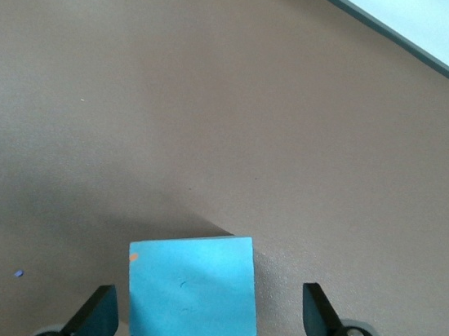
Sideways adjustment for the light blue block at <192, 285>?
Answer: left 0.8 cm
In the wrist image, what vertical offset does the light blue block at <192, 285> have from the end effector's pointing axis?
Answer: up 0.5 cm
